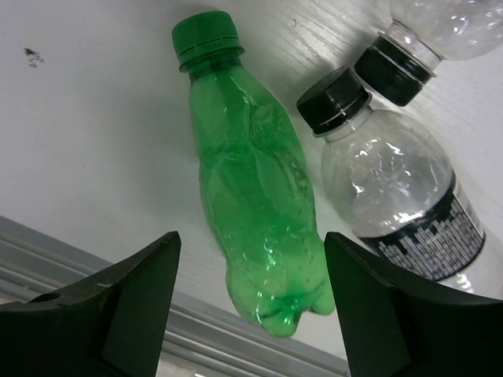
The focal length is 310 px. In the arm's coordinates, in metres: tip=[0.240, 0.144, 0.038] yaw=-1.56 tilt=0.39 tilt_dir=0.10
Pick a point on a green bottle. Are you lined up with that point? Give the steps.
Green bottle: pixel (257, 196)
Where the gripper would land: (251, 239)
Offset right in the picture ≈ 0.003 m
Offset up in the picture ≈ 0.023 m
Picture right, in the arm's axes = (cos(yaw), sin(yaw)) = (cos(-1.56), sin(-1.56)) = (0.011, -1.000)
Picture up, in the arm's axes = (-sin(yaw), cos(yaw)) = (1.000, 0.011)
Move = offset right × picture right + offset up × picture up = 0.003 × (0.011, -1.000) + 0.023 × (1.000, 0.011) = (0.023, -0.003) m
New position = tip + move = (0.240, 0.144) + (0.023, -0.003) = (0.263, 0.141) m
Distance to move = √(0.023² + (-0.003)²) = 0.023 m
Lined up (within 0.02 m)? 0.023 ≥ 0.02, so no
